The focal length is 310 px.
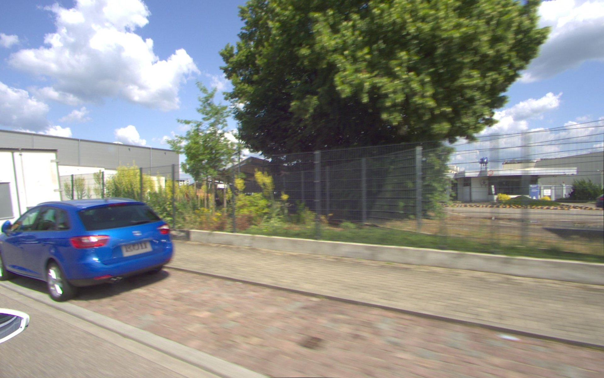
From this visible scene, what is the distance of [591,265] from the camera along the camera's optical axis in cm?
431

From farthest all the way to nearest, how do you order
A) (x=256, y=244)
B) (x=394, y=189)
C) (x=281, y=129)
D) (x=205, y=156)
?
(x=281, y=129), (x=205, y=156), (x=394, y=189), (x=256, y=244)

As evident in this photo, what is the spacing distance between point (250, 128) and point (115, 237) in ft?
41.4

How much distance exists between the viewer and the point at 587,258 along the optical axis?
4.57m

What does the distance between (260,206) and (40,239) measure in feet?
21.4

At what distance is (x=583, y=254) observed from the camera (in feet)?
15.6

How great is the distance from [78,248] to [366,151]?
9.33 meters

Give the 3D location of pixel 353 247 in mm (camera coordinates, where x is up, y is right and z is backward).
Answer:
(-1008, 1025, -6187)

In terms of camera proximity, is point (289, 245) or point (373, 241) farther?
point (289, 245)

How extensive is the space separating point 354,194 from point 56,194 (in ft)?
30.5

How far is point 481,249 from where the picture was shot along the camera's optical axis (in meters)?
5.33

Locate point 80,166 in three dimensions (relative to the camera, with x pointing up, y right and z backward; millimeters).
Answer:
(4174, -33942, -47190)

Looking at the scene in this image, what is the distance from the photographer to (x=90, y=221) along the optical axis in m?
4.37

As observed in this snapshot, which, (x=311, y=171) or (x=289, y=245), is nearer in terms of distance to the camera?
(x=289, y=245)

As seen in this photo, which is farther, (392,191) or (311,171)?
(311,171)

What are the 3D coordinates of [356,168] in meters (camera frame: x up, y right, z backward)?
(1.06, 2.22, -12.74)

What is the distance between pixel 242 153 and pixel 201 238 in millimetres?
6345

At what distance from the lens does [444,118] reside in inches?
352

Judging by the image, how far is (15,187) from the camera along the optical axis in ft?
26.2

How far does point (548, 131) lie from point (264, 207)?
331 inches

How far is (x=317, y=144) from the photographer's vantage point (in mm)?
17764

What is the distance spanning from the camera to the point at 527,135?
5572 mm

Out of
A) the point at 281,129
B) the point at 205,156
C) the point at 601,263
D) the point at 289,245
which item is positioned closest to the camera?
the point at 601,263
